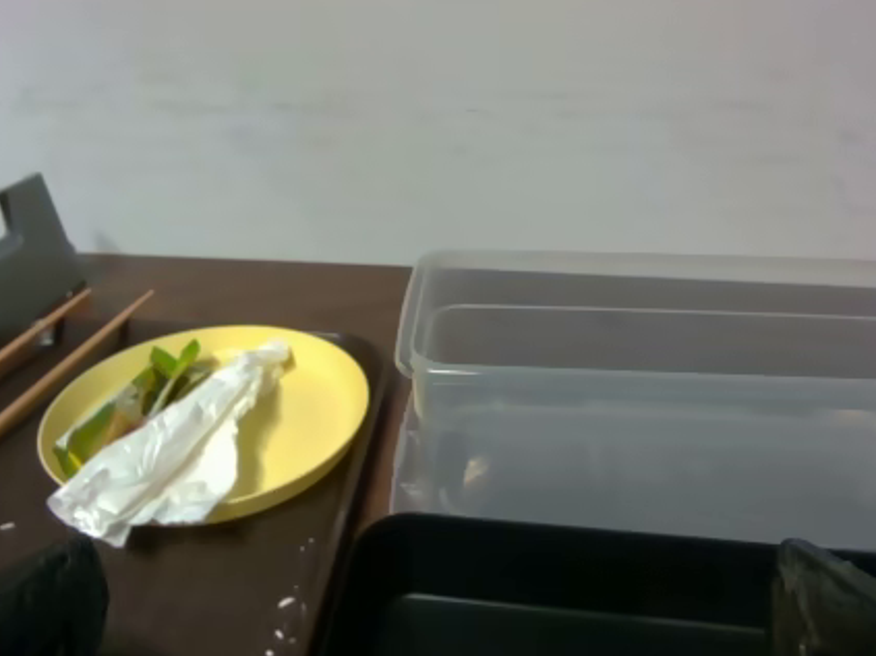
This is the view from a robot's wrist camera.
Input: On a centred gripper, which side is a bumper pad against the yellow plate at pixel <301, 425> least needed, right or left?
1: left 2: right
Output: 2
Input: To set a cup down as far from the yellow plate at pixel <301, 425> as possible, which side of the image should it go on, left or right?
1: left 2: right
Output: 2
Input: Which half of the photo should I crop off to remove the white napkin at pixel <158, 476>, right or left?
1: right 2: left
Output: 2
